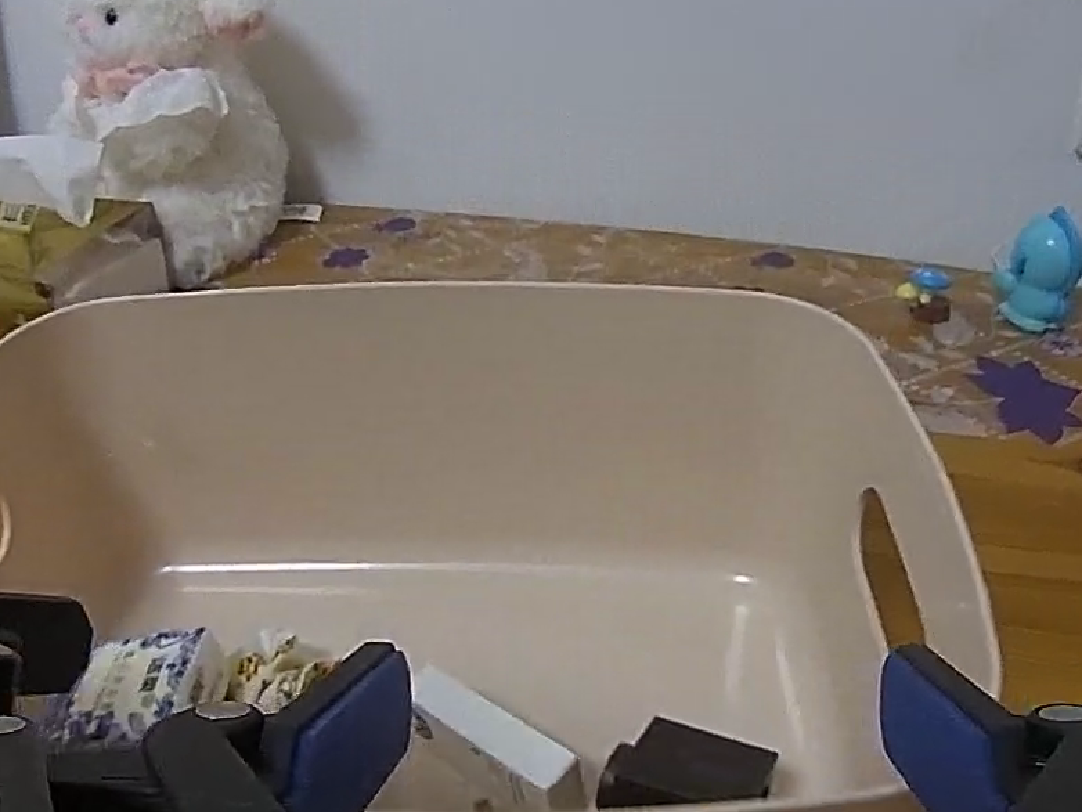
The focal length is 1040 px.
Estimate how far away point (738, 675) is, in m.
0.355
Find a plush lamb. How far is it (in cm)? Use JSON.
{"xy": [163, 11], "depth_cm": 52.7}
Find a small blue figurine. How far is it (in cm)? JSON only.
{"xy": [1039, 274], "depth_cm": 56.1}
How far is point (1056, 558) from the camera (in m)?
0.416
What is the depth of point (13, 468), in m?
0.306
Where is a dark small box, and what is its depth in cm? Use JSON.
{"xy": [670, 761], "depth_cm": 28.4}
